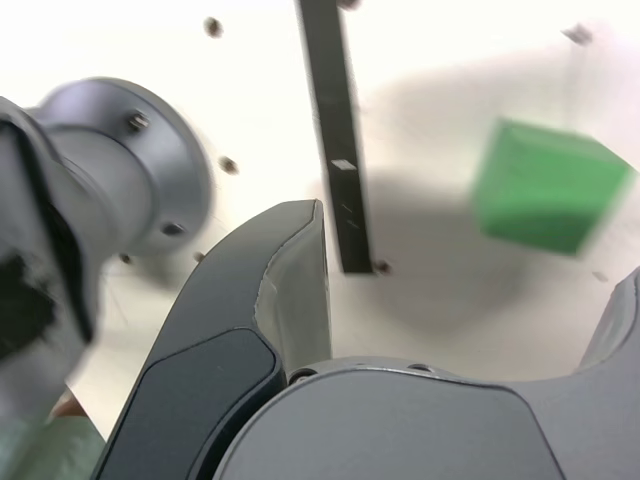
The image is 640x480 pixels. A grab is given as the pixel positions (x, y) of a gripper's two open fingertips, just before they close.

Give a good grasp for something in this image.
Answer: [[430, 157], [637, 193]]

